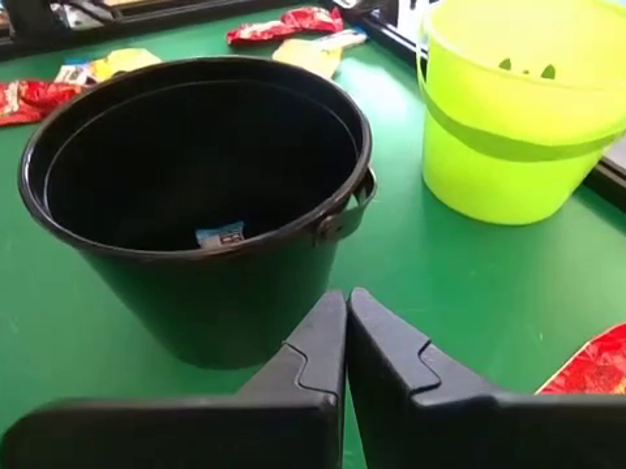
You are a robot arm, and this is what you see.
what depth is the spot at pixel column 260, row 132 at 10.3 in
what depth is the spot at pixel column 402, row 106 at 16.4 in
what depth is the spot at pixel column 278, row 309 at 7.3 in
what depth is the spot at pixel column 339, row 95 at 8.2 in
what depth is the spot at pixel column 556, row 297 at 10.3 in
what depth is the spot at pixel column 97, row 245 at 5.4 in
